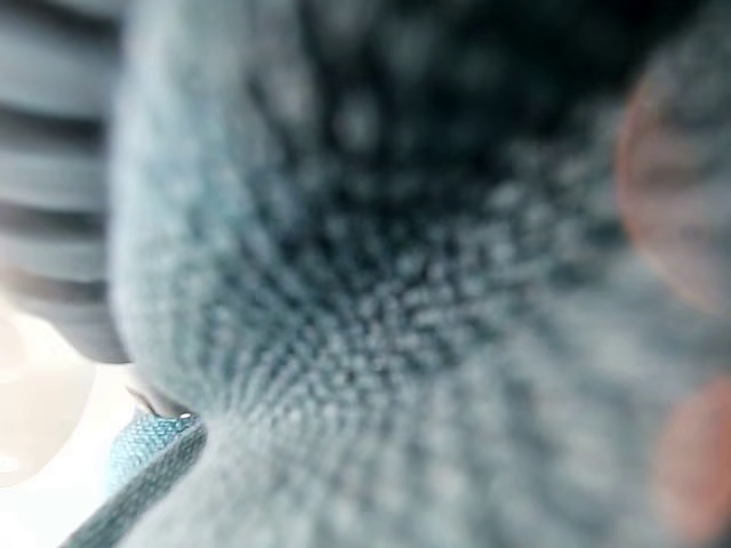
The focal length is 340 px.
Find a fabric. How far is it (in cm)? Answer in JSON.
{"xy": [377, 268], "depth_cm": 6.1}
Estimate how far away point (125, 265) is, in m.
0.065
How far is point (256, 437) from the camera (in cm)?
6.3
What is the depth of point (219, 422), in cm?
7.2
